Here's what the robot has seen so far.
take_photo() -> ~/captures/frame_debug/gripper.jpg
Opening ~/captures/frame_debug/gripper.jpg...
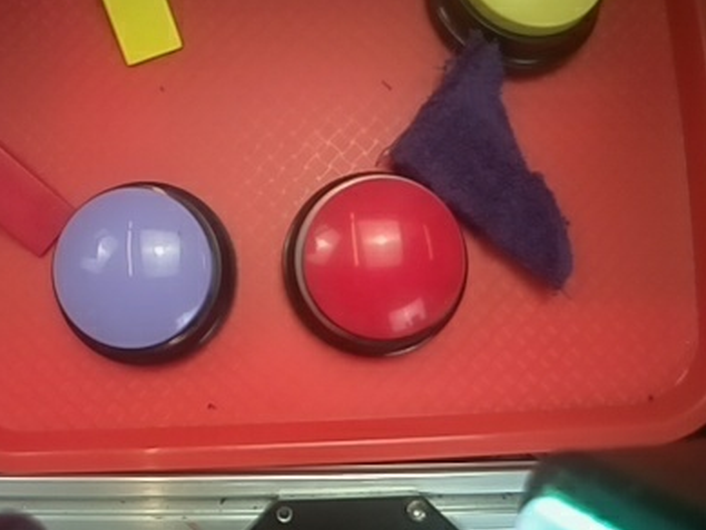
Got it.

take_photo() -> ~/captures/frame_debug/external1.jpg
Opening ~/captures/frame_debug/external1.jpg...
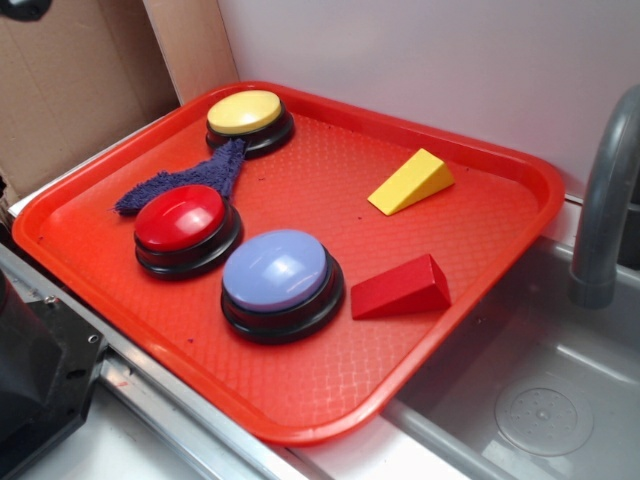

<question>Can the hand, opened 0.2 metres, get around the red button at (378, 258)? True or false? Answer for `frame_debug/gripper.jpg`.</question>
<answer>true</answer>
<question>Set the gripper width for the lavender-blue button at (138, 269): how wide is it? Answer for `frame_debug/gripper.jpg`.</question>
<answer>0.074 metres</answer>
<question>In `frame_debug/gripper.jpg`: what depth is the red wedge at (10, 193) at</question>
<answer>0.285 metres</answer>
